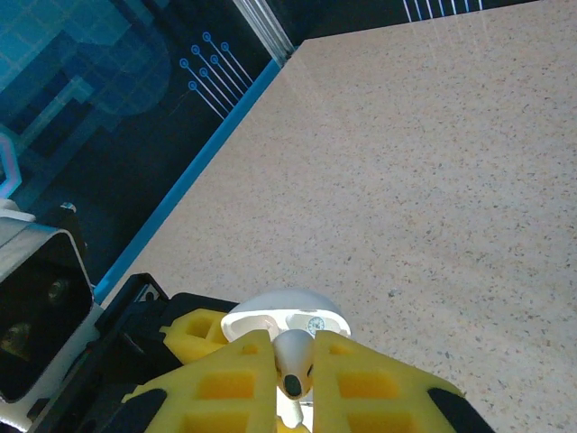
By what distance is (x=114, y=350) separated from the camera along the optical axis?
145 millimetres

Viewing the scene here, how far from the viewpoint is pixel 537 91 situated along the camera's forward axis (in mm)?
368

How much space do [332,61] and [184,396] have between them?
66.6 centimetres

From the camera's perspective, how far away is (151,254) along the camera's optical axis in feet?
2.01

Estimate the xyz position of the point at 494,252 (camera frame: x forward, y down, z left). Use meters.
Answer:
(0.303, 0.028, -0.177)

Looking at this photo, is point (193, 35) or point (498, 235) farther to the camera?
point (193, 35)

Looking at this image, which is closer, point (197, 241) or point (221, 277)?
point (221, 277)

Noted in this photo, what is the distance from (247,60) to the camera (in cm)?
77.7

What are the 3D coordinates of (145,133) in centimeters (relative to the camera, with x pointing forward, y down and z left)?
(67.5, -16.7, 27.7)

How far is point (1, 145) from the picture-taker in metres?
0.54

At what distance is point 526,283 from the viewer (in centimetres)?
27.7

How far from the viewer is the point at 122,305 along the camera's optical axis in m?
0.17

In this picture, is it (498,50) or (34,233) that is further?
(498,50)

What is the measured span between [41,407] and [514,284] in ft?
1.02

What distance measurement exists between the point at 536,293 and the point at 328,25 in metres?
0.61

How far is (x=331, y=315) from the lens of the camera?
0.12 metres

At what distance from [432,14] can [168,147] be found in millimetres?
524
